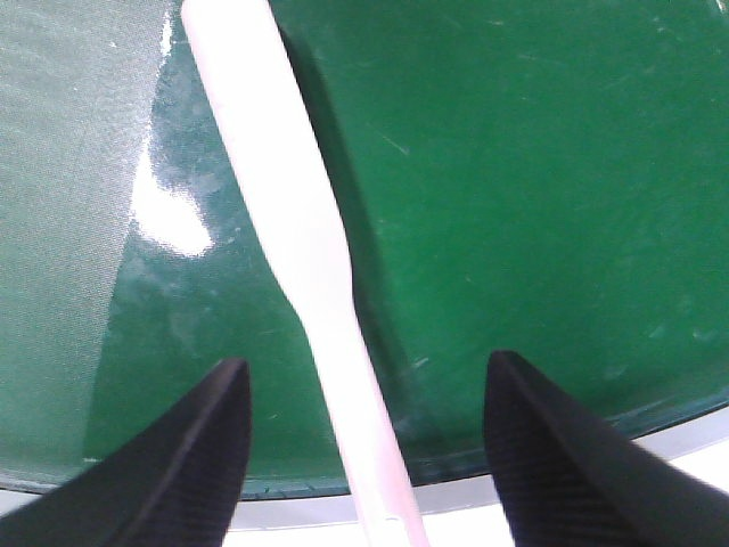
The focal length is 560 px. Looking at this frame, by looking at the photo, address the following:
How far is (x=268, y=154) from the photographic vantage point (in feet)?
0.82

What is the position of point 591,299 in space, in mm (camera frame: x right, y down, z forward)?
(124, 24, 311)

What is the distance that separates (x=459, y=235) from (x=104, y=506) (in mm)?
260

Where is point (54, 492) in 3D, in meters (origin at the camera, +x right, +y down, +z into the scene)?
(-0.038, 0.029, 0.070)

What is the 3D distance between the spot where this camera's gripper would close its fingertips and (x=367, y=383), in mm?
121

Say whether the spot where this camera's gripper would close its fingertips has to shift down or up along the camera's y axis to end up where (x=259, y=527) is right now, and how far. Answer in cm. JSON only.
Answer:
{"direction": "down", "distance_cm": 9.6}

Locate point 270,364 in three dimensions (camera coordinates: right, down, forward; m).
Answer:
(-0.051, 0.058, 0.303)

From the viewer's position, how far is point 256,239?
29.8 cm

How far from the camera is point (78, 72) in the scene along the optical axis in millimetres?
293

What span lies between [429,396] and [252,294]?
4.39 inches

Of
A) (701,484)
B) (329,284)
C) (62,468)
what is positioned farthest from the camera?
(62,468)

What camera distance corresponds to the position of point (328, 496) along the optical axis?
0.28 m

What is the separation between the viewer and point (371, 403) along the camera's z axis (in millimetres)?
237

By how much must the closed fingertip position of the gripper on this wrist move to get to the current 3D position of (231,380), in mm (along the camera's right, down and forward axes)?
(-25, -7, -17)

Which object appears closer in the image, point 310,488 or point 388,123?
point 310,488

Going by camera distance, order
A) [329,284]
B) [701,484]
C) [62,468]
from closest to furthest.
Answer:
[701,484]
[329,284]
[62,468]

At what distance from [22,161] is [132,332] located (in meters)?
0.10

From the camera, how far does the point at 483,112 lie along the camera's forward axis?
30.7 centimetres

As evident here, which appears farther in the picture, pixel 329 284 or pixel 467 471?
pixel 467 471

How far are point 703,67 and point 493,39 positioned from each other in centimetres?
11.4

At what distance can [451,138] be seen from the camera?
308 millimetres

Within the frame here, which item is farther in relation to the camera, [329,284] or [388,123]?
[388,123]

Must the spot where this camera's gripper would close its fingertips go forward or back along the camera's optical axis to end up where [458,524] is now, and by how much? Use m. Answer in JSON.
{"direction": "forward", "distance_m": 0.147}

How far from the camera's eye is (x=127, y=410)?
0.976ft

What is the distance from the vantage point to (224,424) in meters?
0.10

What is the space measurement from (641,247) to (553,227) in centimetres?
5.0

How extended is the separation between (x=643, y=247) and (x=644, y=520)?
10.99 inches
